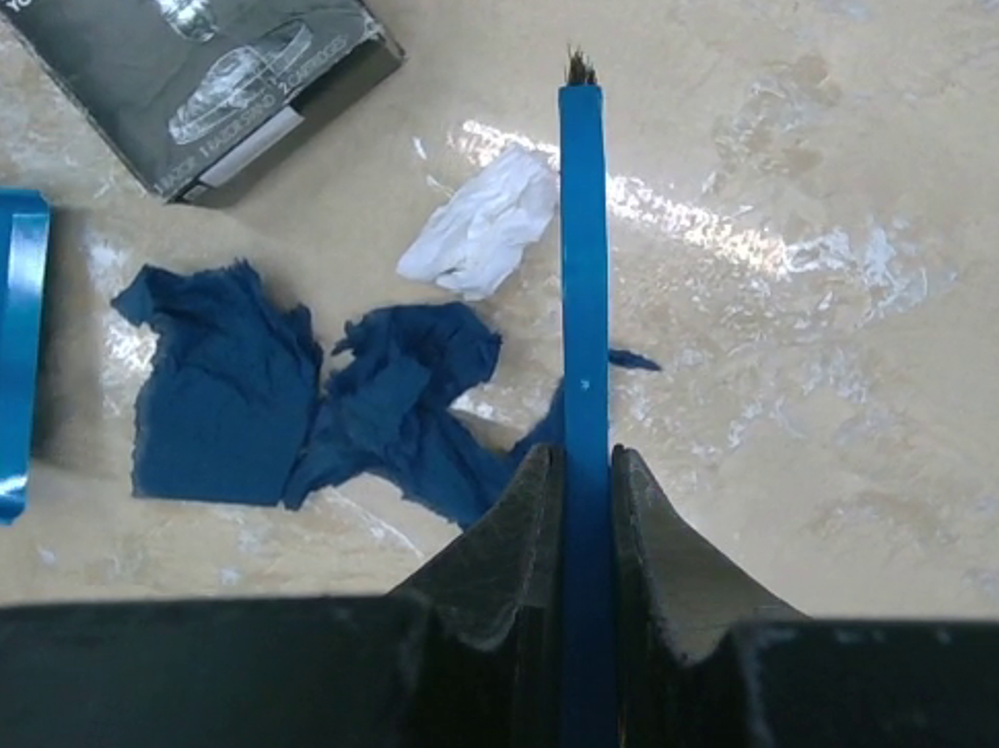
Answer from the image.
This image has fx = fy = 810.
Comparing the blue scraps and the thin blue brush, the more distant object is the blue scraps.
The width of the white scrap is 0.04 meters.
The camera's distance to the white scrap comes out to 0.32 meters.
